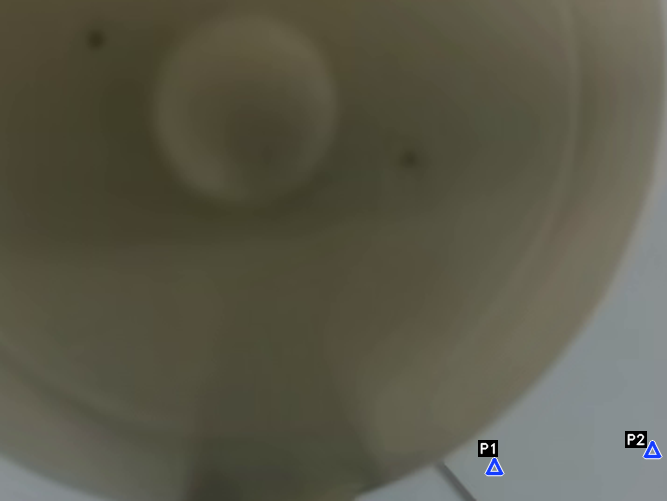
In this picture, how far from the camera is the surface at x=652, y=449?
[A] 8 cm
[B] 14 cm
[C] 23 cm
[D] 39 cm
[D]

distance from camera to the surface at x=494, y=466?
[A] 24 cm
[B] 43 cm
[B]

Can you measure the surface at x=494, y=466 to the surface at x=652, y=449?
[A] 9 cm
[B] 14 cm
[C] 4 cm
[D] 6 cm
[D]

